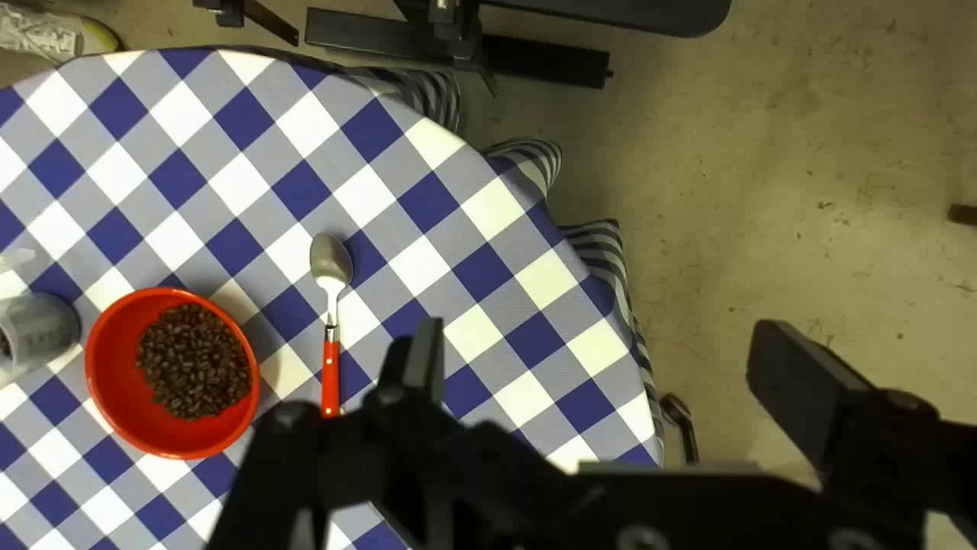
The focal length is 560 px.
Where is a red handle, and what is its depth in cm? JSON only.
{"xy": [331, 371], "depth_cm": 53.1}
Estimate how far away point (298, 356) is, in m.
0.546
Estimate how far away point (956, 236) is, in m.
1.158
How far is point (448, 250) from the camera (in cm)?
51.4
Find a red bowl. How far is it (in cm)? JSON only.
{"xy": [122, 382], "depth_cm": 53.4}
